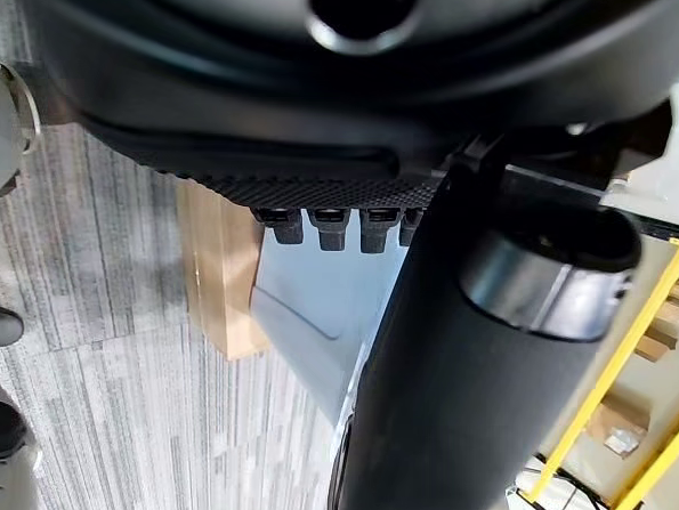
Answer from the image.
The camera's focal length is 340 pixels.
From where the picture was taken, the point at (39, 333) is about 542 millimeters away.
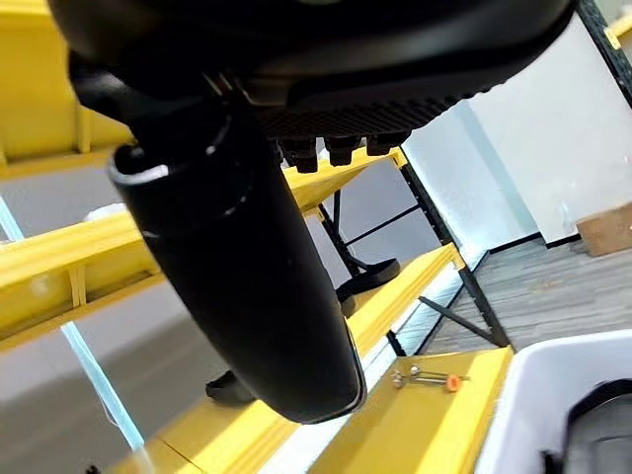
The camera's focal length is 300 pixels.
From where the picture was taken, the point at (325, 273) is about 68 millimeters away.
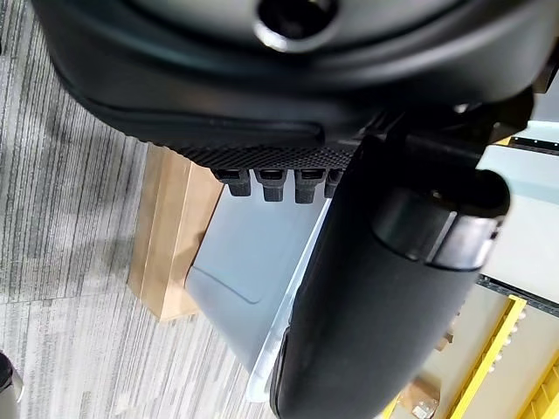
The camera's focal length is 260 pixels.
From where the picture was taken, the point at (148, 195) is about 593 millimeters away.
